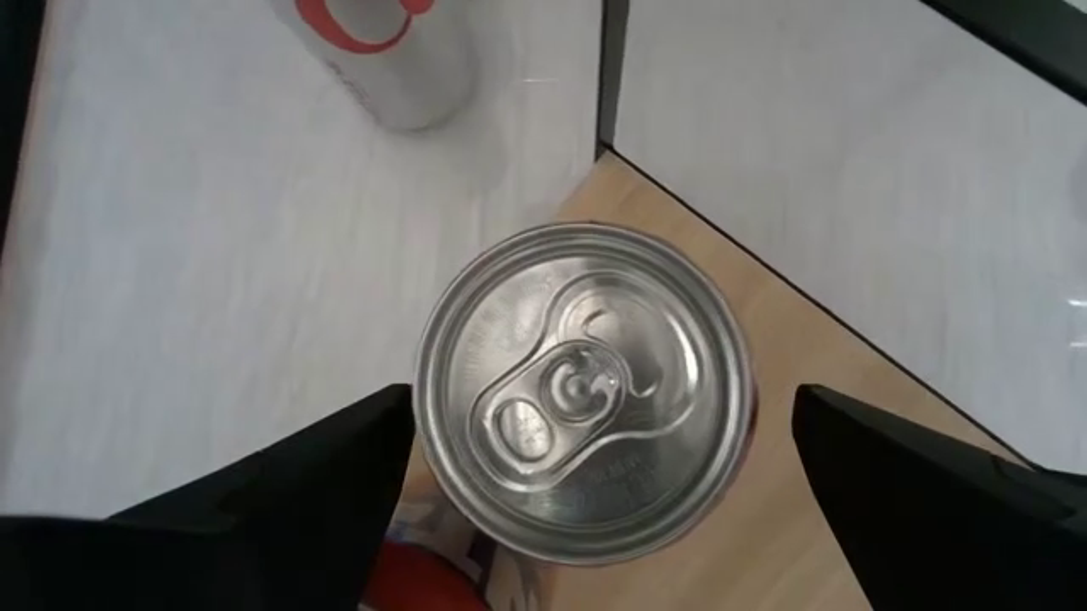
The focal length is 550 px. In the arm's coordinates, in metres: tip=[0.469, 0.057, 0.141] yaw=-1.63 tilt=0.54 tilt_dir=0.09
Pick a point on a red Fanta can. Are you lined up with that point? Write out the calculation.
Red Fanta can: at (578, 391)
Spot straight below the gripper: (599, 406)
Error right in the image ≈ -0.003 m
Error up in the image ≈ 0.003 m
Image right, in the arm's axes = (cos(yaw), sin(yaw)) = (cos(-1.63), sin(-1.63)) = (-0.059, -0.998)
Image up, in the arm's axes = (-sin(yaw), cos(yaw)) = (0.998, -0.059)
Move = error right · image right + error up · image up = -0.003 · (-0.059, -0.998) + 0.003 · (0.998, -0.059) = (0.003, 0.003) m
New position = tip + move = (0.469, 0.057) + (0.003, 0.003) = (0.472, 0.060) m
Distance to move = √(0.003² + 0.003²) = 0.004 m
Lined up (within 0.02 m)? 0.004 < 0.02, so yes
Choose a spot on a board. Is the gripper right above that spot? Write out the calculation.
Board: at (807, 347)
Spot straight below the gripper: (599, 406)
Error right in the image ≈ 0.075 m
Error up in the image ≈ 0.021 m
Image right, in the arm's axes = (cos(yaw), sin(yaw)) = (cos(-1.63), sin(-1.63)) = (-0.059, -0.998)
Image up, in the arm's axes = (-sin(yaw), cos(yaw)) = (0.998, -0.059)
Move = error right · image right + error up · image up = 0.075 · (-0.059, -0.998) + 0.021 · (0.998, -0.059) = (0.017, -0.076) m
New position = tip + move = (0.469, 0.057) + (0.017, -0.076) = (0.486, -0.019) m
Distance to move = √(0.017² + (-0.076)²) = 0.078 m
Lined up (within 0.02 m)? 0.078 ≥ 0.02, so no
